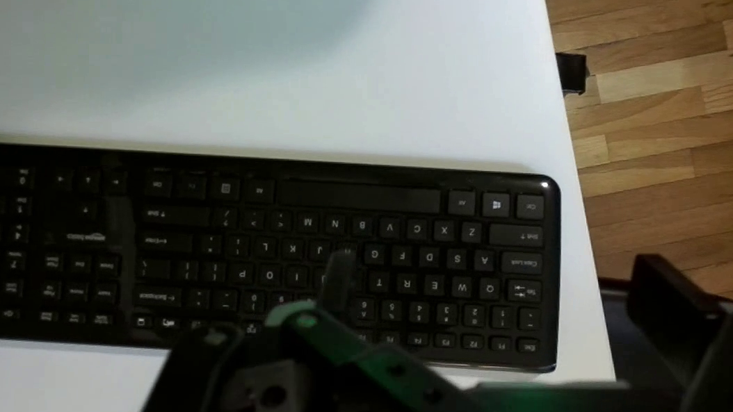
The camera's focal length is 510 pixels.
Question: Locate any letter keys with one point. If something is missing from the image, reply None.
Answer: (403, 257)

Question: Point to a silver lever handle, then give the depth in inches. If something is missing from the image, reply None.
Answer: None

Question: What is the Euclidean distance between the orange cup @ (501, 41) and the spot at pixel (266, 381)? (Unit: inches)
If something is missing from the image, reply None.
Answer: None

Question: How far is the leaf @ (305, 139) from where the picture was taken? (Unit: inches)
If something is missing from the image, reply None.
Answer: None

